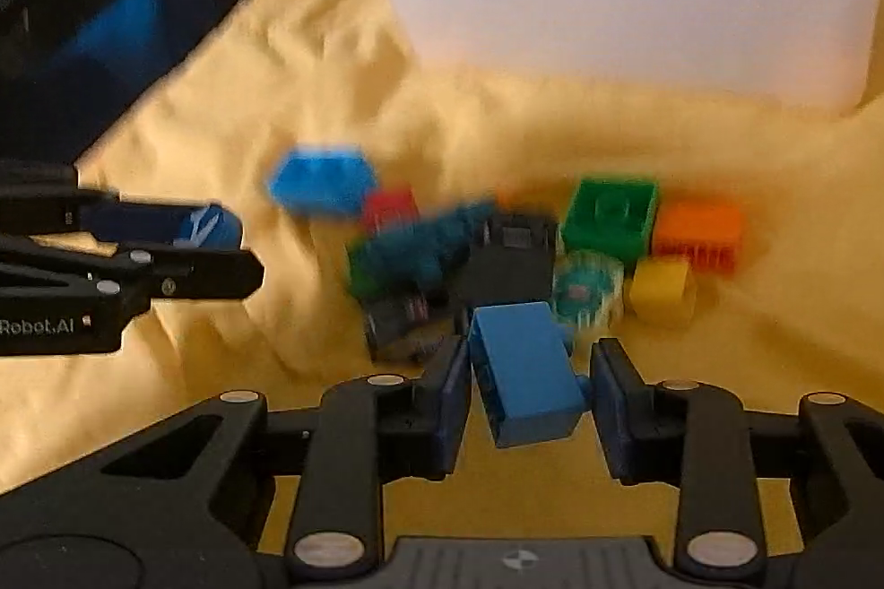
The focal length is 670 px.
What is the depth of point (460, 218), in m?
0.256
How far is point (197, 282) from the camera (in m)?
0.194
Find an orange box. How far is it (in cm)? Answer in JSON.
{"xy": [699, 229], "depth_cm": 23.5}
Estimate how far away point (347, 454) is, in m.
0.074
